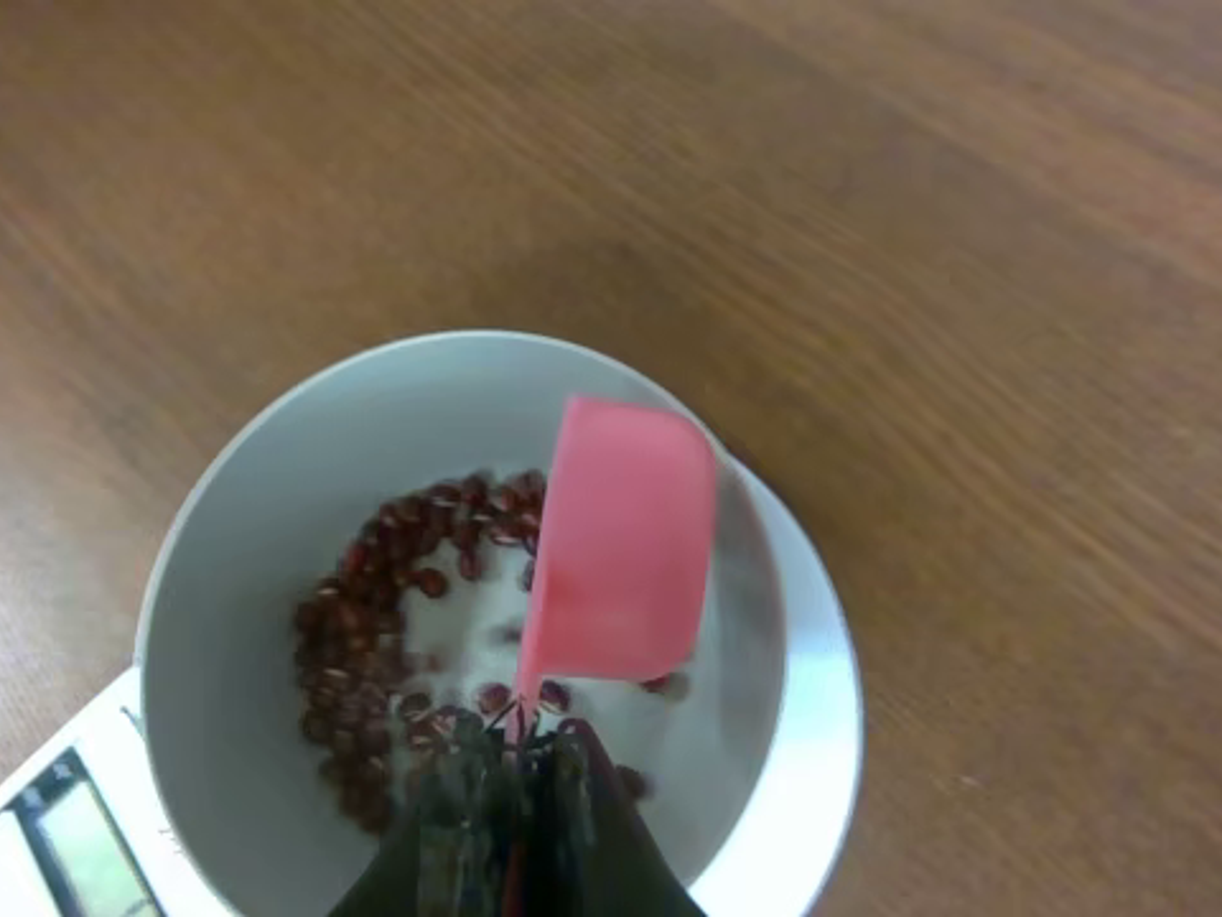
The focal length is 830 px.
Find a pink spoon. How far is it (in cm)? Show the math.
Location: (625, 551)
Opposite edges: (602, 678), (648, 409)
Size in pixels = sqrt((648 - 602)**2 + (678 - 409)**2) = 273 px
True size ~ 3.8 cm
Depth = focal length * true size / size in pixels = 830 * 3.8 / 273 = 11.6 cm
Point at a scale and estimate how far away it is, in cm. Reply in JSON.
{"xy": [70, 852], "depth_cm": 21.0}
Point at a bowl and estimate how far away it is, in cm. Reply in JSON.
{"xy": [436, 406], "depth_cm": 18.6}
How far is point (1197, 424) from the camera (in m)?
0.231
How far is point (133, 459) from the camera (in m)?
0.276
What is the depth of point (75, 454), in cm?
28.0
